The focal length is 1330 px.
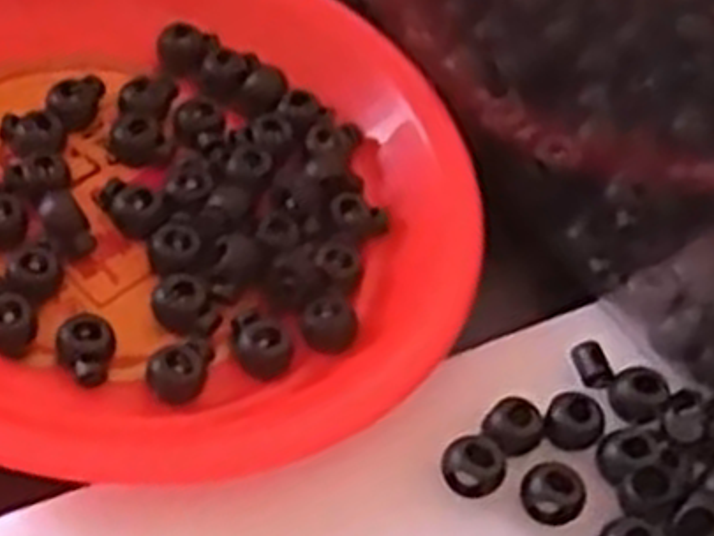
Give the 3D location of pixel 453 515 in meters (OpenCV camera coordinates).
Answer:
(0.027, 0.070, 0.381)

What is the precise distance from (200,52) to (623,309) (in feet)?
0.56

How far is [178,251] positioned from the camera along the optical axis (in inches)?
16.31

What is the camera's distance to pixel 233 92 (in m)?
0.47

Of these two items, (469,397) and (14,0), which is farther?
(14,0)

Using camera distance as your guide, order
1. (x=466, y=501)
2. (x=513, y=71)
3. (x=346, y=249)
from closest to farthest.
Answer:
(x=466, y=501), (x=346, y=249), (x=513, y=71)

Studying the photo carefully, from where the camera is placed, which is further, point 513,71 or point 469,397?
point 513,71

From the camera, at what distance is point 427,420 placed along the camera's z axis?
40.2 centimetres

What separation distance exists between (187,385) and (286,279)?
5.0cm

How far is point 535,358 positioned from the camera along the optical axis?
42.6cm

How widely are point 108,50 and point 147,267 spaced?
0.317ft

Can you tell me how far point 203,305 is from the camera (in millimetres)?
404

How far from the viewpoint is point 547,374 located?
42.1 centimetres

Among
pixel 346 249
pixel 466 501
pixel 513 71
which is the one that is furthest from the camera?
pixel 513 71

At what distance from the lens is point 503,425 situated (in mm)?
396

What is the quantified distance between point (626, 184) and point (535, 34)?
2.69 inches

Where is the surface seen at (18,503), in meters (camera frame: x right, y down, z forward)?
(-0.091, 0.064, 0.349)

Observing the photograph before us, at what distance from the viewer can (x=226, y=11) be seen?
483mm

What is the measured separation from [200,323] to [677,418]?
0.14 metres

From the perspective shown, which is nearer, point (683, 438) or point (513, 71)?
point (683, 438)

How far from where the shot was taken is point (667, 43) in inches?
19.23

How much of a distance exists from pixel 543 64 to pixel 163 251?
0.501 feet

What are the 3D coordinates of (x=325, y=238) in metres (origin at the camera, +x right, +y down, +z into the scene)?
(-0.011, -0.009, 0.435)
